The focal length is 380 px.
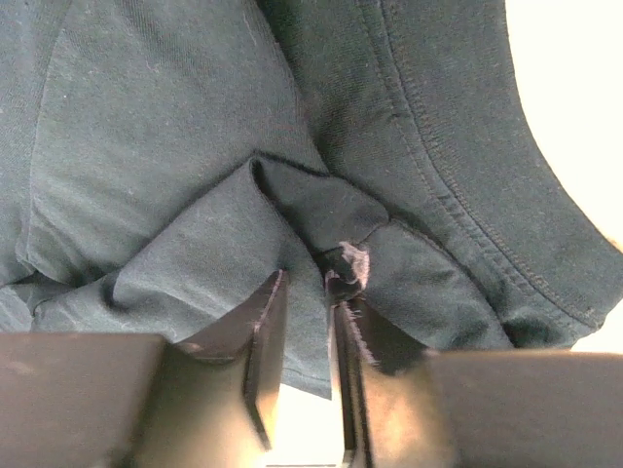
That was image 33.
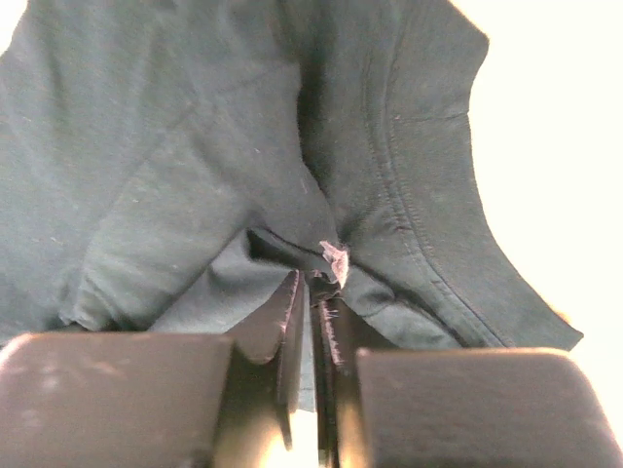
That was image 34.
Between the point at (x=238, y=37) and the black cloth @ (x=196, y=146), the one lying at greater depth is the black cloth @ (x=196, y=146).
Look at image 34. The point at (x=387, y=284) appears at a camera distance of 160mm.
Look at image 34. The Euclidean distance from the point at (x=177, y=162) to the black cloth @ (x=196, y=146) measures 11mm.
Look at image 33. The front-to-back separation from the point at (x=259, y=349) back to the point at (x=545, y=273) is 49mm.
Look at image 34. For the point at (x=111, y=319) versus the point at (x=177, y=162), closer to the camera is the point at (x=177, y=162).
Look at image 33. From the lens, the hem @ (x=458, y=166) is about 112mm away.
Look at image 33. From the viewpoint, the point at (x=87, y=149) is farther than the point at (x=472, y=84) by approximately 52mm.
